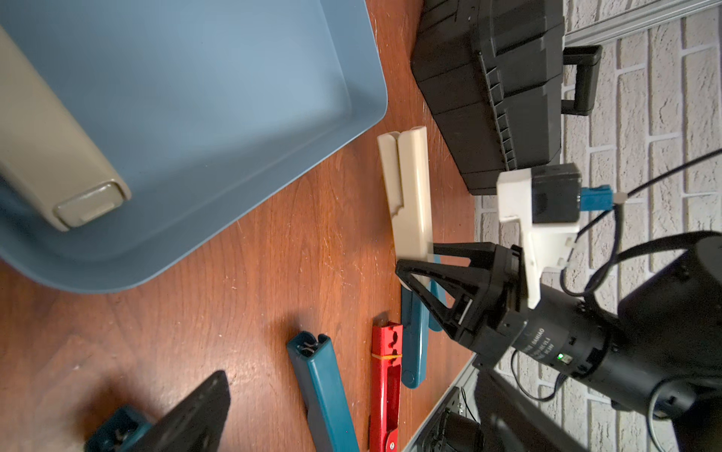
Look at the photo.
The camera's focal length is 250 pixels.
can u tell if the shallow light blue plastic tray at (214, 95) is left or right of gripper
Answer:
From what I can see, left.
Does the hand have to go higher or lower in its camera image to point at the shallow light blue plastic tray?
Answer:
Go up to aim at the shallow light blue plastic tray.
